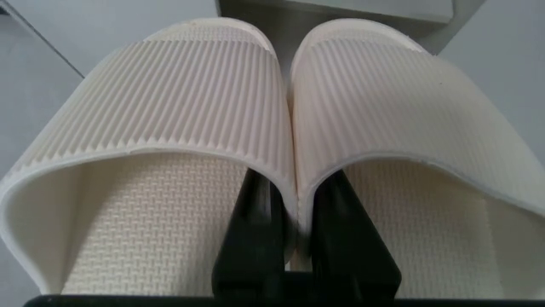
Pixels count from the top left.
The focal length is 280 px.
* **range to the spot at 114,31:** 8.9 inches
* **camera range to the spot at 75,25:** 8.7 inches
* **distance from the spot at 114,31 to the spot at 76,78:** 3.5 inches
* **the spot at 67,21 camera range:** 8.6 inches
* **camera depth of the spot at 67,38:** 9.2 inches
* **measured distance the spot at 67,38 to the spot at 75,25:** 0.8 inches
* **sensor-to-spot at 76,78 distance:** 11.0 inches
